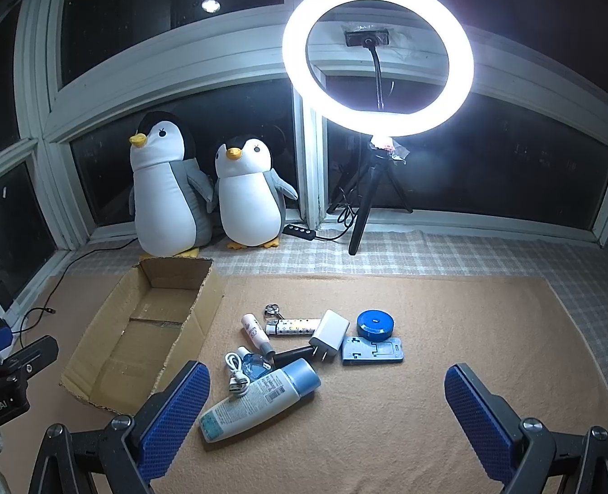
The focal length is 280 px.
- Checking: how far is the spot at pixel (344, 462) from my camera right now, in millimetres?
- ~215 millimetres.
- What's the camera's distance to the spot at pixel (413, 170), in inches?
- ~21.7 inches.
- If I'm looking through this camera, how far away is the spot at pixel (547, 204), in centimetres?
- ~52.4 centimetres.
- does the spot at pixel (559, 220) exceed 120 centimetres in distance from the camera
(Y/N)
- N.
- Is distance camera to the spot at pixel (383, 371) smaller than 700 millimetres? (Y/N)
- Y.
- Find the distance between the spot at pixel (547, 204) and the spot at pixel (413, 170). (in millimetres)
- ~403 millimetres.
